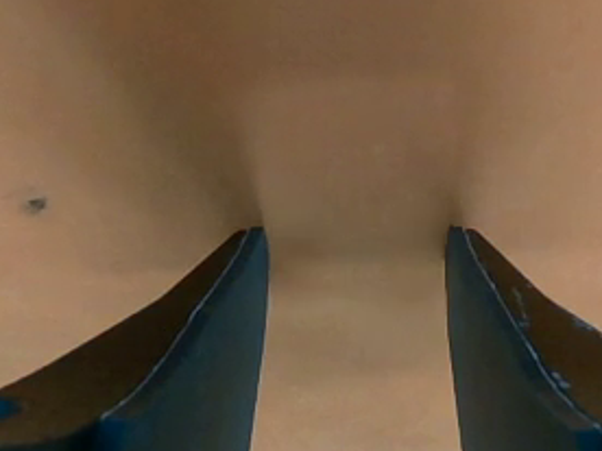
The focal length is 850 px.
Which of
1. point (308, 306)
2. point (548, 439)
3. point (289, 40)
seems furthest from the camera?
point (308, 306)

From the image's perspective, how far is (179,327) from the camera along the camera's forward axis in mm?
101

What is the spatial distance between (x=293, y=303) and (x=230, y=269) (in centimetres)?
3.8

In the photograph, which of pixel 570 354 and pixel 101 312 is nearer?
pixel 570 354

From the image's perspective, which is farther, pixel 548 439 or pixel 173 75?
pixel 173 75

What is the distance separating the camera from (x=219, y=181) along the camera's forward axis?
146mm

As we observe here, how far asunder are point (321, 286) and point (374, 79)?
1.67 inches

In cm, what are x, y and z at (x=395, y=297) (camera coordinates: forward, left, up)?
(16.0, -1.8, -1.3)

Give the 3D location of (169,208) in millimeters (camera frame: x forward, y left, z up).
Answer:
(149, 22, 3)

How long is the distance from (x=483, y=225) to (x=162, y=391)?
83 mm

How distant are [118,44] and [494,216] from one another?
70 millimetres

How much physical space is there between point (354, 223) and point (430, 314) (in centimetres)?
2.6

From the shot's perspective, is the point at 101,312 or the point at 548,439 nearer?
the point at 548,439

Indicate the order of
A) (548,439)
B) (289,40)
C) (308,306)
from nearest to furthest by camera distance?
(548,439) < (289,40) < (308,306)

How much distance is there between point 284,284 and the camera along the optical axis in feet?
0.52

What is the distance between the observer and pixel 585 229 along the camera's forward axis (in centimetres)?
15.1

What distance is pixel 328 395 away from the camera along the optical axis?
0.570ft

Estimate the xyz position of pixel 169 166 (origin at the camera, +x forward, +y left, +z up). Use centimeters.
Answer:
(14.4, 2.2, 1.0)

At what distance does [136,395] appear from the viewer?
81mm

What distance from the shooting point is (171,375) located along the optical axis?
0.284 ft

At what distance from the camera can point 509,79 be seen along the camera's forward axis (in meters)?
0.13

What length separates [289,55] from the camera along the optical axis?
133 mm

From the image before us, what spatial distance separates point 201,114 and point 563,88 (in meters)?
0.06
